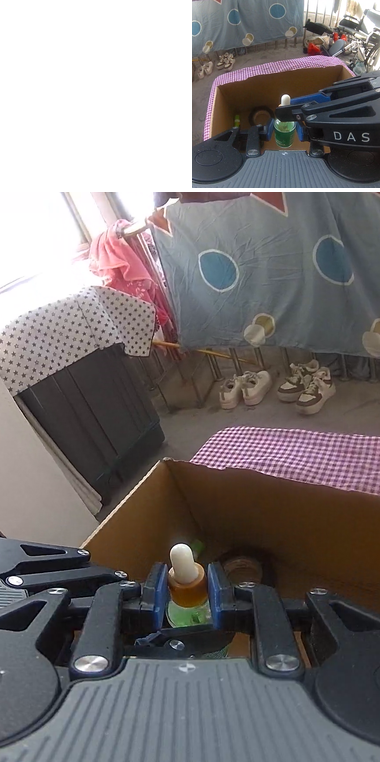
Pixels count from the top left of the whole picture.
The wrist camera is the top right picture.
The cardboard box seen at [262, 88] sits 233 millimetres from the camera.
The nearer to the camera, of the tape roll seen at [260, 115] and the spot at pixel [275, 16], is the tape roll seen at [260, 115].
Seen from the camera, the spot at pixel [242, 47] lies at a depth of 1286 millimetres.
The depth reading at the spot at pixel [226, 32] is 1011 millimetres.
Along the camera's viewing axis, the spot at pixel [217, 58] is 1217 millimetres out.
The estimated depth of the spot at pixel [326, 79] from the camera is 263 millimetres.
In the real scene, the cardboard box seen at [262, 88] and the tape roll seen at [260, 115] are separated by 71 millimetres, point to point.
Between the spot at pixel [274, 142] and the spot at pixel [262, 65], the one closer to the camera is the spot at pixel [274, 142].
